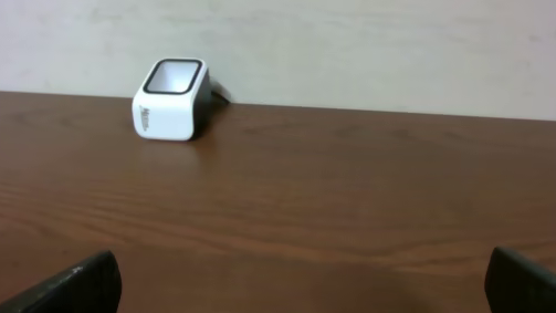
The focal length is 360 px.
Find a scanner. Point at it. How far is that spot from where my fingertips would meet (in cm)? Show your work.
Where the fingertips would meet: at (297, 285), depth: about 9.5 cm
Scanner: at (175, 101), depth: about 47.3 cm
Forward = object depth - fingertip depth = 47.3 - 9.5 = 37.8 cm
Right of the fingertips: about -16.3 cm
Down from the fingertips: about -10.4 cm
Total distance = sqrt(forward^2 + right^2 + down^2) = sqrt(37.8^2 + (-16.3)^2 + (-10.4)^2) = 42.5 cm
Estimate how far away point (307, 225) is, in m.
0.352
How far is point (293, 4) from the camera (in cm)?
52.8
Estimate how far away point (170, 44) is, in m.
0.584
